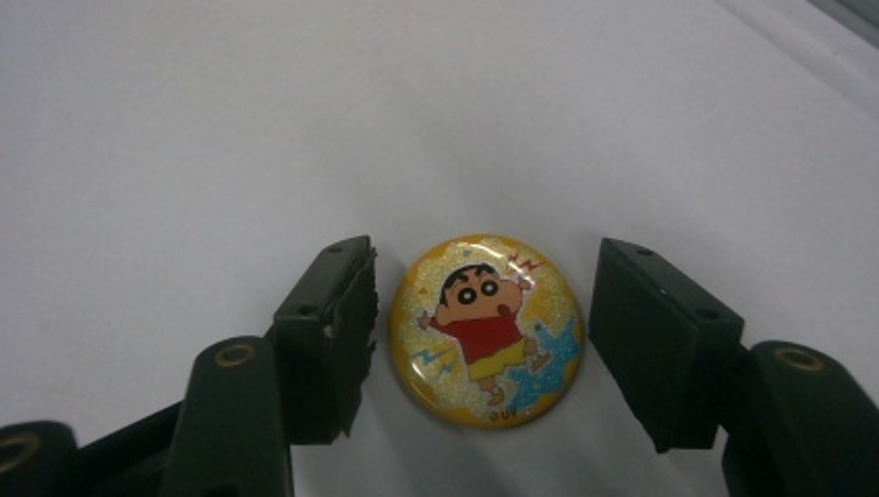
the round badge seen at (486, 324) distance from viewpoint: 10.2 cm
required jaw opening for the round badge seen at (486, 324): 4.4 cm
